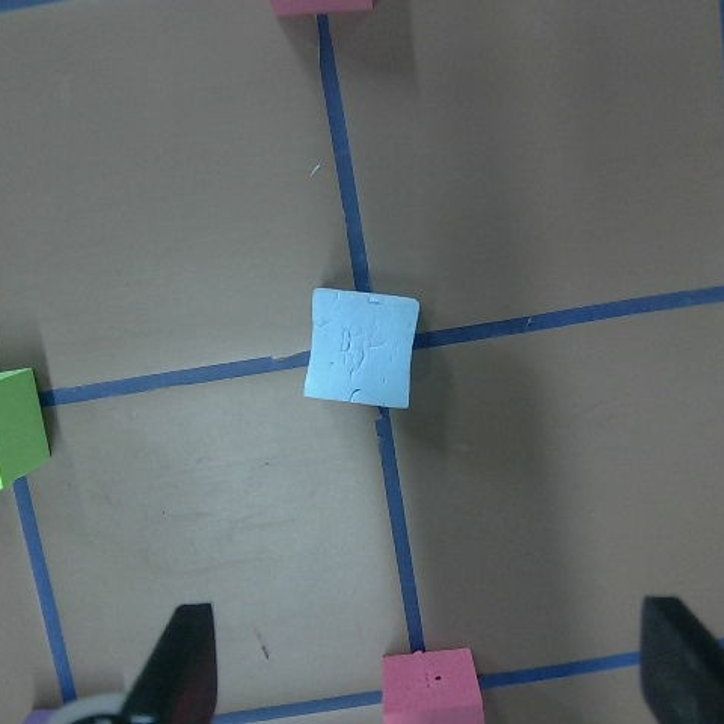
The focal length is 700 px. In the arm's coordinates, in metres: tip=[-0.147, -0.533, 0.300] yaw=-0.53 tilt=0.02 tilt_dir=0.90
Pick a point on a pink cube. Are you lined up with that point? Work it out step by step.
Pink cube: at (430, 687)
Where the gripper would land: (390, 412)
Gap right in the picture ≈ 0.021 m
Gap up in the picture ≈ -0.172 m
Picture right, in the arm's axes = (cos(yaw), sin(yaw)) = (cos(-0.53), sin(-0.53)) = (0.863, -0.506)
Picture up, in the arm's axes = (-sin(yaw), cos(yaw)) = (0.506, 0.863)
Move = gap right · picture right + gap up · picture up = 0.021 · (0.863, -0.506) + (-0.172) · (0.506, 0.863) = (-0.069, -0.159) m
Target = tip + move = (-0.147, -0.533) + (-0.069, -0.159) = (-0.216, -0.692) m
Length of the move = √((-0.069)² + (-0.159)²) = 0.173 m
Lined up (within 0.02 m)? 0.173 ≥ 0.02, so no
